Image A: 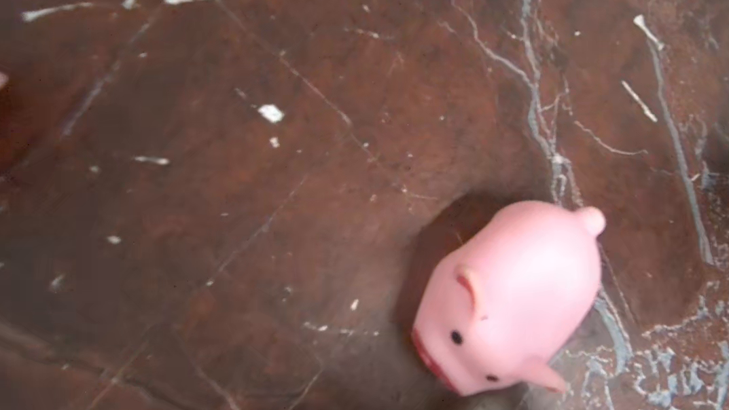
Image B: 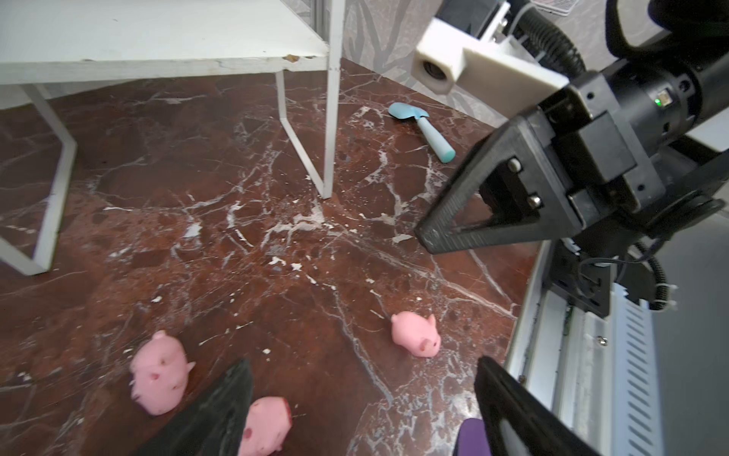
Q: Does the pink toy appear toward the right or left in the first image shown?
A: Right
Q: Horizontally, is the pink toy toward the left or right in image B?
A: Left
